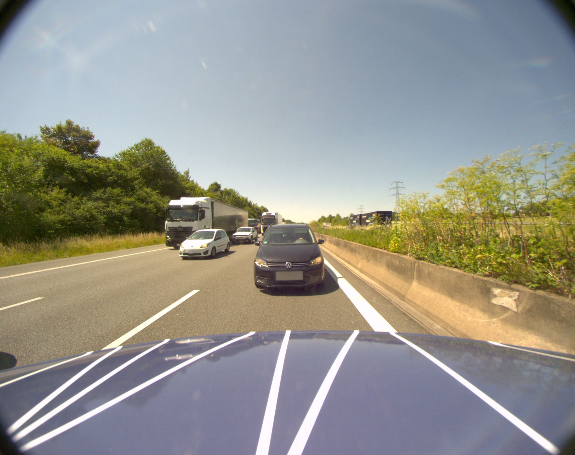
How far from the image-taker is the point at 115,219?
19.9 meters

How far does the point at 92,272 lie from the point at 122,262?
8.05 ft

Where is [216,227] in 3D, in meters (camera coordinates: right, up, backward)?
(-6.28, 0.20, -17.49)

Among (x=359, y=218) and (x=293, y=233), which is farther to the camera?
(x=359, y=218)

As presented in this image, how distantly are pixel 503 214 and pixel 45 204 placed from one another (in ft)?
81.0

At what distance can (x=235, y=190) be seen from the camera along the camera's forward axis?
77516 millimetres

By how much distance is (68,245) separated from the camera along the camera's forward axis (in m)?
12.6

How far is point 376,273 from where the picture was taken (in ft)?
18.9

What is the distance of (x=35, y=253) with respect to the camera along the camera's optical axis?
11504 mm

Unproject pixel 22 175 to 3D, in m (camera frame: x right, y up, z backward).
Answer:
(-16.56, 3.35, -12.56)

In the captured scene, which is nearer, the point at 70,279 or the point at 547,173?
the point at 547,173

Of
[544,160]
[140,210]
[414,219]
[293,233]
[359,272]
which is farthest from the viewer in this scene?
[140,210]

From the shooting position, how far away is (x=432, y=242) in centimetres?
432

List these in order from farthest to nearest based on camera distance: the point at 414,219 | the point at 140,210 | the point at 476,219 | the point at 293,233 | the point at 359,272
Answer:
1. the point at 140,210
2. the point at 359,272
3. the point at 293,233
4. the point at 414,219
5. the point at 476,219

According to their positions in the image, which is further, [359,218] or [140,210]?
[359,218]

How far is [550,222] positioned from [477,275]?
1.02 meters

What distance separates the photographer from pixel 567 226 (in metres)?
1.87

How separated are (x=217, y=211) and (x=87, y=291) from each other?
41.5 feet

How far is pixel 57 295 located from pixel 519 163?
9606 millimetres

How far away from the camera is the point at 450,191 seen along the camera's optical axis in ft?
11.5

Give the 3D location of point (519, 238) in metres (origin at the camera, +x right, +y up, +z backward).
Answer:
(2.98, -0.11, -2.60)

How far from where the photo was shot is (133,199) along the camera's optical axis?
71.9 ft

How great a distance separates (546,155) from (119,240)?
21695mm
